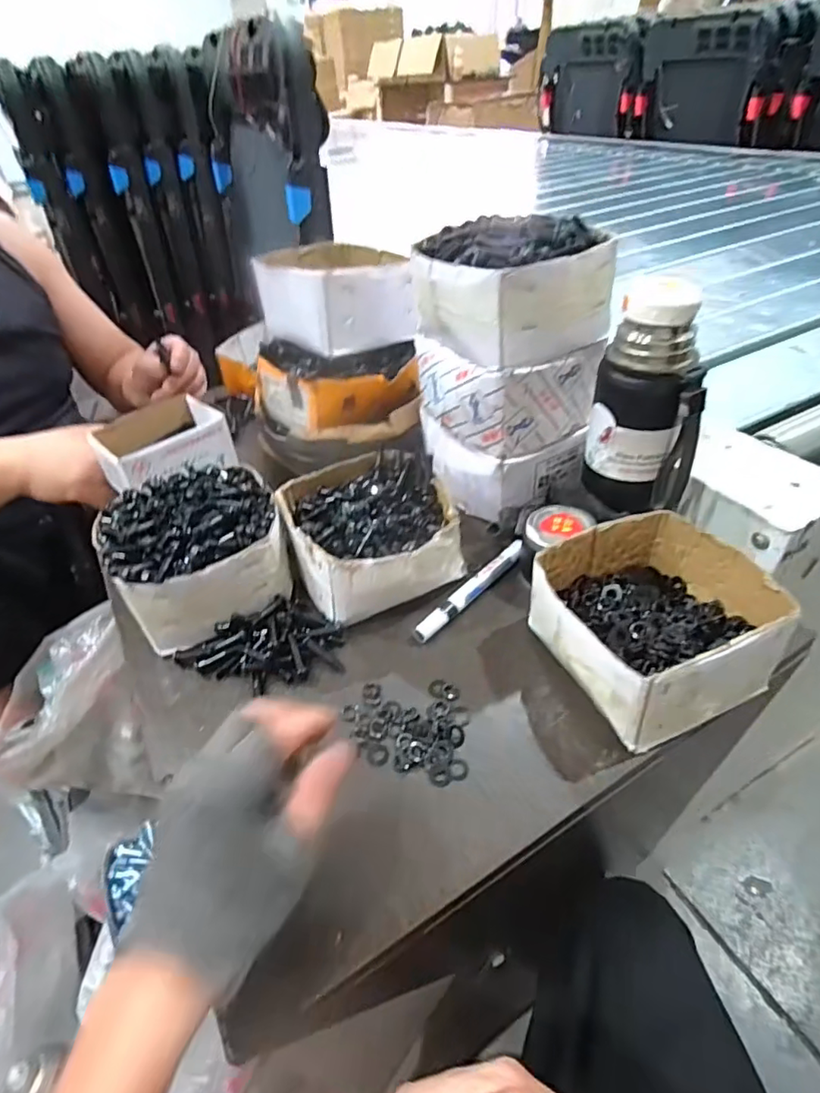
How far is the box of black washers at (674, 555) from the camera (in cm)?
42.1
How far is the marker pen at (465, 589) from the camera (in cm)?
50.5
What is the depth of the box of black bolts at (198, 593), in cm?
50.2
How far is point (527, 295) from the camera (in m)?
0.444
